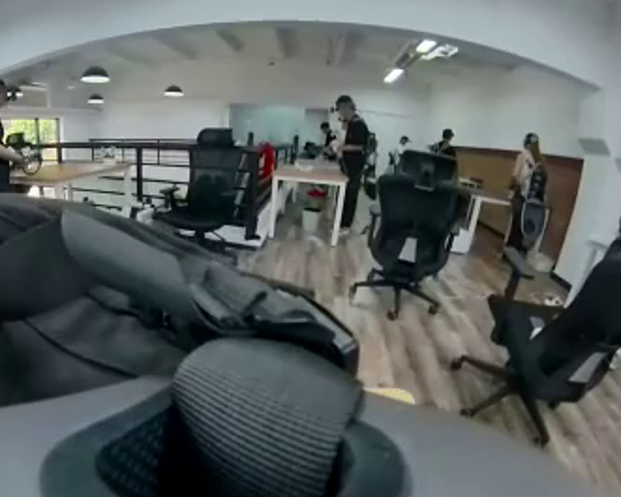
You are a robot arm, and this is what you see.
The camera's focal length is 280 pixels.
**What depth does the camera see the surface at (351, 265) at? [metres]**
2.77 meters

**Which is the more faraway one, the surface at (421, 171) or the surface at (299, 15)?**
the surface at (299, 15)

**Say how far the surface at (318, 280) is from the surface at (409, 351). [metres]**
0.94 meters

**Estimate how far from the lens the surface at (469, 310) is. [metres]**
2.31 meters

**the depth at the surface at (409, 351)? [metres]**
1.72 meters

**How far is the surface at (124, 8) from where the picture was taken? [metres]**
1.86 meters

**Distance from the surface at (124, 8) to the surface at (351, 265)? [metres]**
3.45 meters

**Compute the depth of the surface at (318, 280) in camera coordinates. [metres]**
2.39 meters

